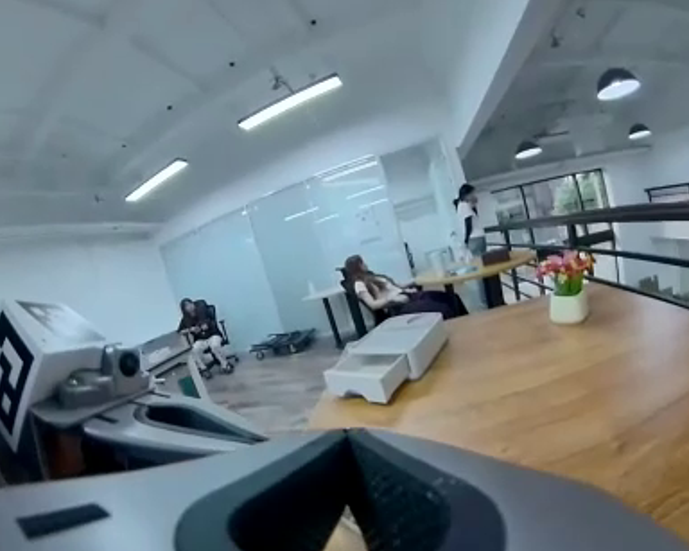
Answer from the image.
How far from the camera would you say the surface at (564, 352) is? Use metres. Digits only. 0.49
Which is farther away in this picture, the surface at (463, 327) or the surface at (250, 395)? surface at (250, 395)
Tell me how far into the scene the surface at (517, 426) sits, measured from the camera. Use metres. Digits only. 0.35
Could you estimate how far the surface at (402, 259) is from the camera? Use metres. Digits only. 3.75
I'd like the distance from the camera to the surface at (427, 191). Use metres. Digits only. 3.71
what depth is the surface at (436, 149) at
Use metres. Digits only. 3.44
